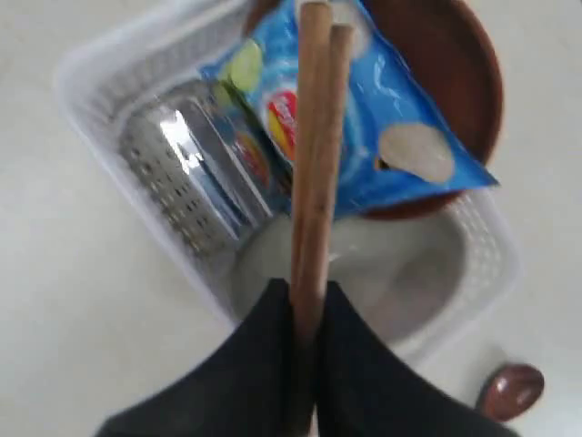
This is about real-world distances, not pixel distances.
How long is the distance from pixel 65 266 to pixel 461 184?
21.8 centimetres

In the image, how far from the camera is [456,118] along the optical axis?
20.5 cm

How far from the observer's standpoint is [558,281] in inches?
14.59

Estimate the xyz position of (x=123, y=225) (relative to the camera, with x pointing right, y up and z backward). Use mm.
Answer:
(-100, -15, -268)

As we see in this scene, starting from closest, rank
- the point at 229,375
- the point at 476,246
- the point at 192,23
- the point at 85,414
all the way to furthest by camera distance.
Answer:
the point at 229,375 < the point at 192,23 < the point at 85,414 < the point at 476,246

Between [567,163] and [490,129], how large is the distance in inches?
8.65

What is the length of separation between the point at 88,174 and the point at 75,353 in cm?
10.5

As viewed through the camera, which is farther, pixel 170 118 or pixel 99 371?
pixel 99 371

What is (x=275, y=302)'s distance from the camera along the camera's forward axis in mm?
101

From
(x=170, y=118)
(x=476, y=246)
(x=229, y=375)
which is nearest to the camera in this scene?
(x=229, y=375)

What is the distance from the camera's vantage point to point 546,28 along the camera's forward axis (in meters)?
0.35

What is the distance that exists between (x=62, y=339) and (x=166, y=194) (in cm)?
11.5

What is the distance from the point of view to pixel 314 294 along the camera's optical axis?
0.337 ft

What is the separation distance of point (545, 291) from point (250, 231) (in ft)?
0.89

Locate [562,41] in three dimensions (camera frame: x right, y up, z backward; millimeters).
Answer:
(215, 125, -357)

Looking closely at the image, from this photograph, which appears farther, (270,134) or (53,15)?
(53,15)

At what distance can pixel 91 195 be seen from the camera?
10.34 inches

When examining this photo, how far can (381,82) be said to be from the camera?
0.623 feet

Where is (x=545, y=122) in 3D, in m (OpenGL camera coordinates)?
(0.201, 0.061, -0.357)

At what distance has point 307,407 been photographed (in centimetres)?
9.9

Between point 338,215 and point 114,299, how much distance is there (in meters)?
0.14

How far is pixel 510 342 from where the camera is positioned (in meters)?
0.36
